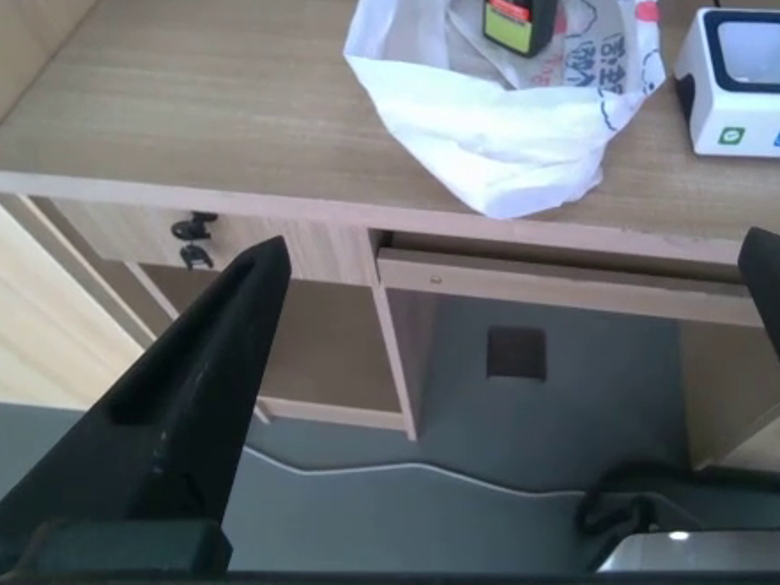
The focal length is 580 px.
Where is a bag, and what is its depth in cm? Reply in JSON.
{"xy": [494, 92], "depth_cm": 39.4}
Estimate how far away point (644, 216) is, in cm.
43.8
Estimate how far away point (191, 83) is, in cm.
51.2
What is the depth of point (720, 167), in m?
0.471
